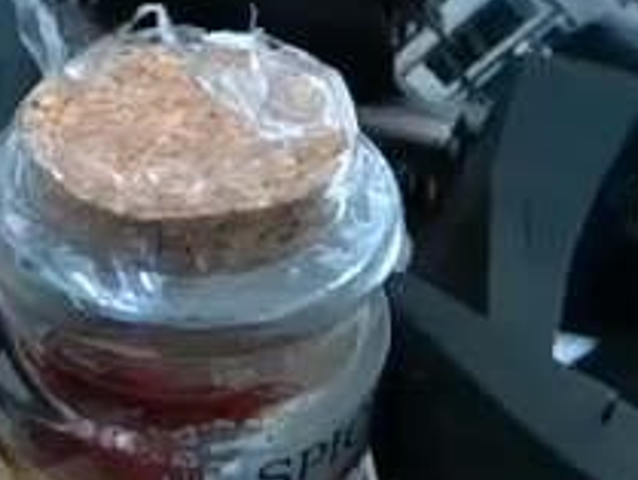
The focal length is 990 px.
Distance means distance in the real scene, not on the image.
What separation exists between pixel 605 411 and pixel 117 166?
4.1 cm

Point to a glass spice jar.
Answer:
[184, 356]

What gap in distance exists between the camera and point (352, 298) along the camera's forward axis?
0.082 metres

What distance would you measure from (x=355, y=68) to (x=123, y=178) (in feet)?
0.377

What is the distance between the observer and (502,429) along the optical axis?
0.079 m

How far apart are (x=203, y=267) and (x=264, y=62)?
0.073ft

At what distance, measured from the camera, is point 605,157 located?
0.167 metres

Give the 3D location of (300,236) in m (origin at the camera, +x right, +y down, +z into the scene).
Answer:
(-0.002, 0.000, 0.081)

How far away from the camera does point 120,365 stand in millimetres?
80

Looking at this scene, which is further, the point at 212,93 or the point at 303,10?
the point at 303,10

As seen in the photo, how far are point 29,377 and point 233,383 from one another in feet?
0.059

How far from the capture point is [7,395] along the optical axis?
8.5cm

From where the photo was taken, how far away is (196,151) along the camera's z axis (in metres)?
0.081

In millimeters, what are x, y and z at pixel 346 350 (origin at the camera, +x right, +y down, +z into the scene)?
(2, 9, 90)

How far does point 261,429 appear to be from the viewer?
0.282 ft

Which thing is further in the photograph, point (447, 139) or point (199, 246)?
point (447, 139)

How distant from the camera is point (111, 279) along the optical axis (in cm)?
7.7
